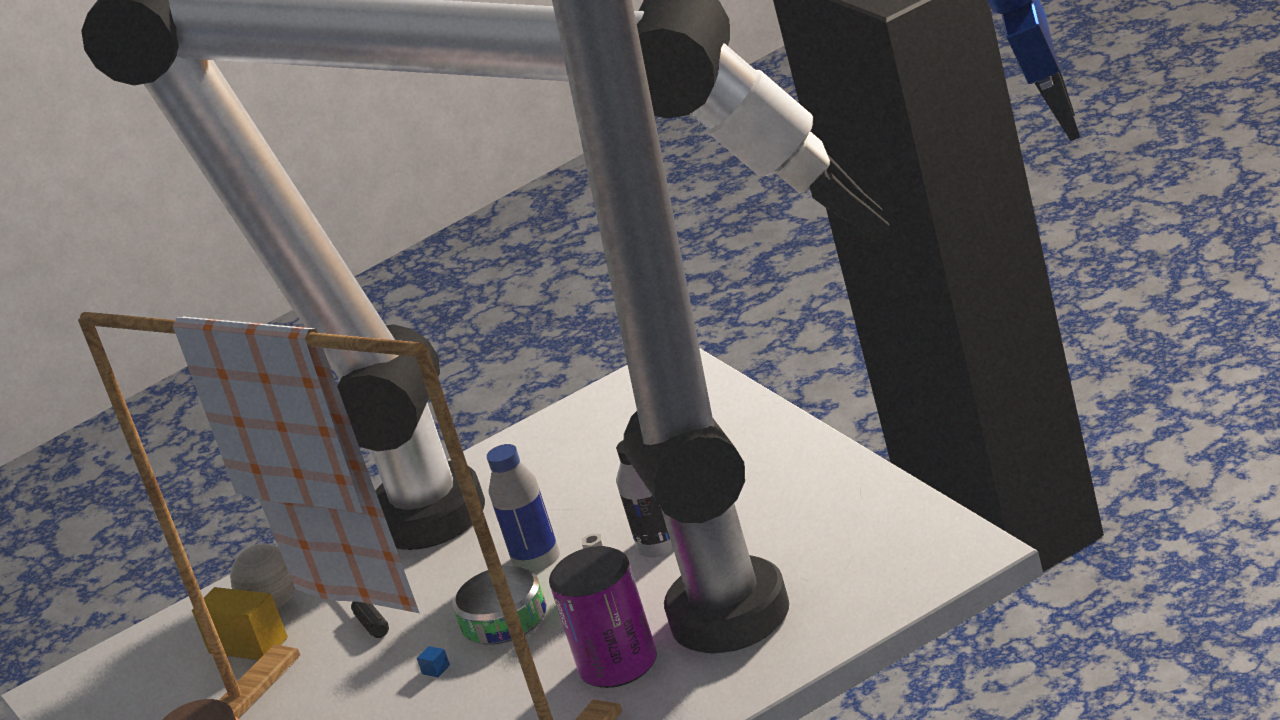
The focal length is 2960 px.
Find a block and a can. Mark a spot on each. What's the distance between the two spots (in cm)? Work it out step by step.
Block: pixel (244, 622), depth ≈ 283.6 cm
Can: pixel (485, 608), depth ≈ 277.1 cm
Offset across the image ≈ 23.5 cm
Depth offset = 283.6 - 277.1 = 6.5 cm
Straight-line distance = sqrt(offset across the image^2 + depth offset^2) = sqrt(23.5^2 + 6.5^2) = 24.4 cm
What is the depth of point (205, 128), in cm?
277.2
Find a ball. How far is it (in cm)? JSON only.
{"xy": [263, 573], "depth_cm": 289.3}
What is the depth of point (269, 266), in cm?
284.6
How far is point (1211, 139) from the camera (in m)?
5.27
